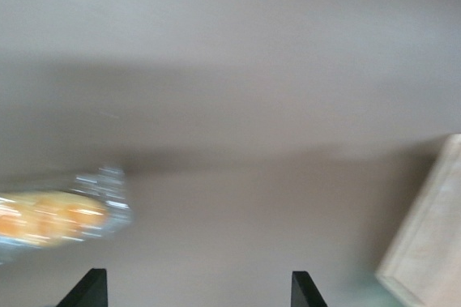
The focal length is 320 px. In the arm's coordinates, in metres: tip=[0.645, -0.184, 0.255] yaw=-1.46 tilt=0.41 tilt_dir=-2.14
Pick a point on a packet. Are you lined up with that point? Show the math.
Packet: at (40, 217)
Going straight down, the gripper lands at: (141, 119)
Error right in the image ~ -0.129 m
Error up in the image ~ -0.095 m
Image right, in the arm's axes = (cos(yaw), sin(yaw)) = (cos(-1.46), sin(-1.46)) = (0.111, -0.994)
Image up, in the arm's axes = (-sin(yaw), cos(yaw)) = (0.994, 0.111)
Move = error right * image right + error up * image up = -0.129 * (0.111, -0.994) + (-0.095) * (0.994, 0.111) = (-0.109, 0.118) m
Goal = tip + move = (0.645, -0.184) + (-0.109, 0.118) = (0.536, -0.066) m
Distance to move = sqrt((-0.109)**2 + 0.118**2) = 0.161 m
Lined up (within 0.02 m)? 0.161 >= 0.02, so no
